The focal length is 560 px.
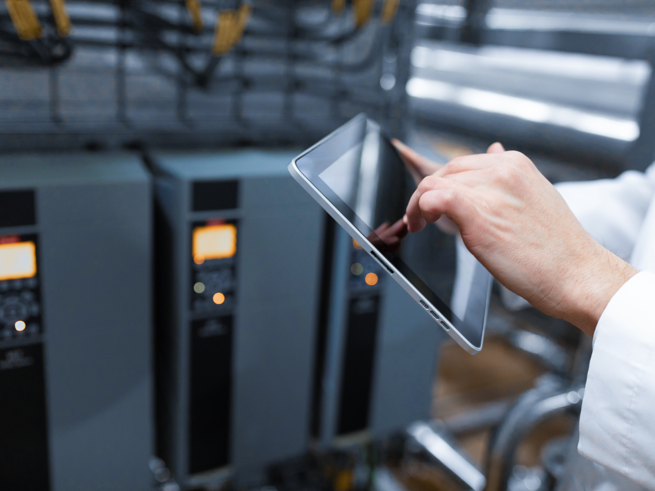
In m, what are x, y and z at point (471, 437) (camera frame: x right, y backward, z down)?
(0.48, -1.87, 0.64)

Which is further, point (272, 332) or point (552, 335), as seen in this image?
point (552, 335)

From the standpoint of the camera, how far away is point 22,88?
3.62 ft

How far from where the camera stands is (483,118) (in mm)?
1830

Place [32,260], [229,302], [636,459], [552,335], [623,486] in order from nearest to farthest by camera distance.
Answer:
1. [636,459]
2. [623,486]
3. [32,260]
4. [229,302]
5. [552,335]

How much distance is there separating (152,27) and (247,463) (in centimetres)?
96

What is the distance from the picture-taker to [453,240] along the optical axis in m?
1.45

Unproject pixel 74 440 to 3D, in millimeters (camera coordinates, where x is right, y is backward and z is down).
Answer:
(-469, -1032, 363)

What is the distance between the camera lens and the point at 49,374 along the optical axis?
38.5 inches

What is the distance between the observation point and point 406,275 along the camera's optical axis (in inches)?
22.0

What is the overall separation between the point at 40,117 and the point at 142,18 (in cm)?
29

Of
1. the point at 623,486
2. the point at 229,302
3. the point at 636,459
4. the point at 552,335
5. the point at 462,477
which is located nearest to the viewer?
the point at 636,459

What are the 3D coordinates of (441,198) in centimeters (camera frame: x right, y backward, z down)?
(10, -49, -4)

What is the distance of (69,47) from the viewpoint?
1062 millimetres

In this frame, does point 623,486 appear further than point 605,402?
Yes

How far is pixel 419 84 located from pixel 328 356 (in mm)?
1311

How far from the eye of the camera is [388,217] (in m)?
0.63

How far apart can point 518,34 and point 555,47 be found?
0.13 m

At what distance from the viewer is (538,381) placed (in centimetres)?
195

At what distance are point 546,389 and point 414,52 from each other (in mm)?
904

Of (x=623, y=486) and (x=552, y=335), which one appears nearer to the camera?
(x=623, y=486)

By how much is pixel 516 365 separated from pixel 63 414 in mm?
1841

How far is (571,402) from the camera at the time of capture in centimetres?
128
